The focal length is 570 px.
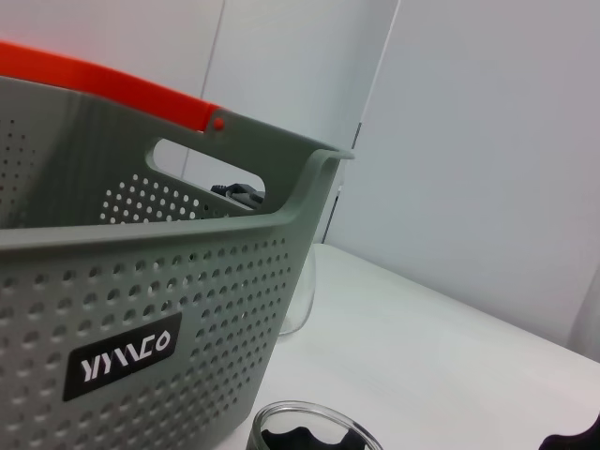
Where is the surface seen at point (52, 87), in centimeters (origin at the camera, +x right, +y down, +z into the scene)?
(-17.9, -10.5, 43.0)

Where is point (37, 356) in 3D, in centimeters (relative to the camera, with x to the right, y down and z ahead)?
(-8.4, 4.2, 19.0)

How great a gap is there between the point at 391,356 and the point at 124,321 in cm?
39.4

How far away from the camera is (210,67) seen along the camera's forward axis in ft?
1.894

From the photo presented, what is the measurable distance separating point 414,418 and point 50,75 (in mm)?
384

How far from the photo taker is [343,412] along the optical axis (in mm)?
433

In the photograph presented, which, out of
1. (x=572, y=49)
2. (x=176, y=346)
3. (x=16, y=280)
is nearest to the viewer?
(x=16, y=280)

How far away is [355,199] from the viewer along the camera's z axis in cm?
92.7

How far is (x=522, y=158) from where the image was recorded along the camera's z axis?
32.12 inches

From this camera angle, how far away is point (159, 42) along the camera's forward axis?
513mm

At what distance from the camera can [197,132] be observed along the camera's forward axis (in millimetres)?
430

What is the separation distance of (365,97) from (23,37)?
0.574 meters

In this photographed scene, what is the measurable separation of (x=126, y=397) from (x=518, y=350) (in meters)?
0.590

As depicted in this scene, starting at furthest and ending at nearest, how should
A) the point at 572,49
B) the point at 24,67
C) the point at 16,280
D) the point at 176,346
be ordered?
the point at 572,49, the point at 24,67, the point at 176,346, the point at 16,280

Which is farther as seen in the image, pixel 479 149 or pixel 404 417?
pixel 479 149

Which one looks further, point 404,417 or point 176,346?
point 404,417

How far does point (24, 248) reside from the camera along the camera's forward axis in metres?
0.163

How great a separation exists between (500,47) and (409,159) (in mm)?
200

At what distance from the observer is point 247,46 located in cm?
61.6

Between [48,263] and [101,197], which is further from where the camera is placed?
[101,197]

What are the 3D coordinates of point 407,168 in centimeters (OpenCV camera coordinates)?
(17.6, -9.3, 88.6)

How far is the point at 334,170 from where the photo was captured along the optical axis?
1.066 feet

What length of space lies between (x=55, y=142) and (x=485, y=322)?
587 mm
